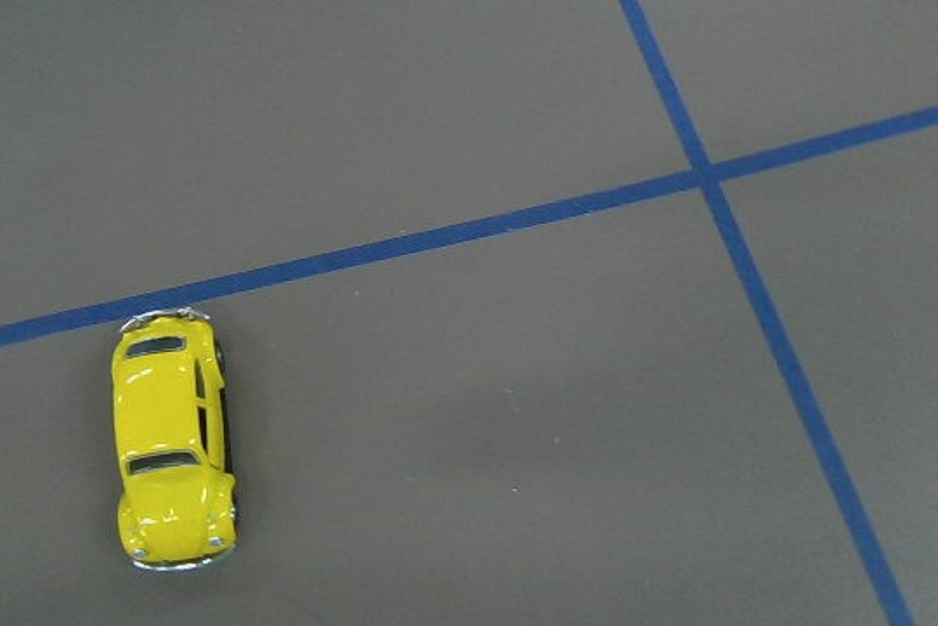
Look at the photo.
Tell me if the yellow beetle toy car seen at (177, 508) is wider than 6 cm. no
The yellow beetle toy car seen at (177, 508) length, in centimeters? 11.0 cm
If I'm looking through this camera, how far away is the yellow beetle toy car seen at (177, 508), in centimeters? 32.2 cm
